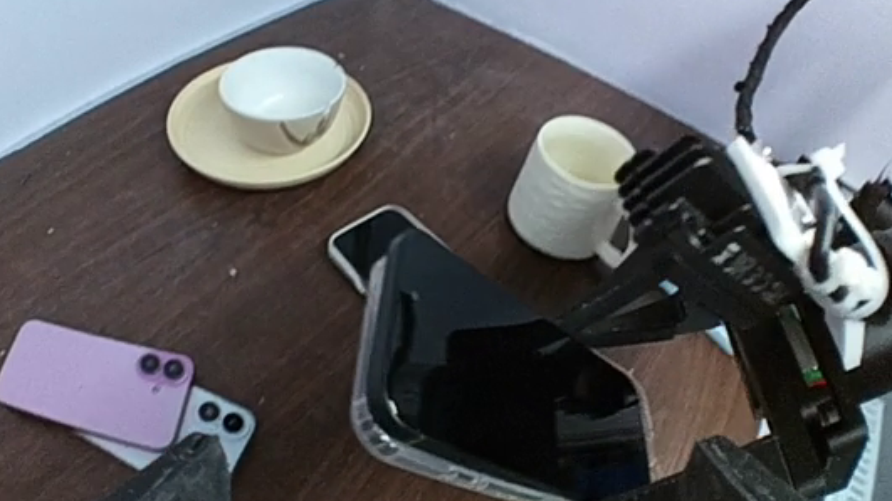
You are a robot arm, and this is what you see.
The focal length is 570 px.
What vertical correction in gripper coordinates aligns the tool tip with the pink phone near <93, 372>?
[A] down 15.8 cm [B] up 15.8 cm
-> [A]
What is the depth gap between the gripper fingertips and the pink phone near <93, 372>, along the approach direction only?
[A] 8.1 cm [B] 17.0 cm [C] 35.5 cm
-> [B]
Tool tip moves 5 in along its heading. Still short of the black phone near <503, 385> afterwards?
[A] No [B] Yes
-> [A]
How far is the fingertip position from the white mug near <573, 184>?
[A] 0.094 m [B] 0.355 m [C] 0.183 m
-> [B]
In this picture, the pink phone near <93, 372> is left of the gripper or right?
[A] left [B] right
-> [A]
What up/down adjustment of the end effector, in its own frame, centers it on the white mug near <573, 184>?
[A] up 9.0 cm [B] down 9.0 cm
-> [B]
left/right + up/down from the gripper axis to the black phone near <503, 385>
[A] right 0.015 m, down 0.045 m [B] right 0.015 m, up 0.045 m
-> [A]
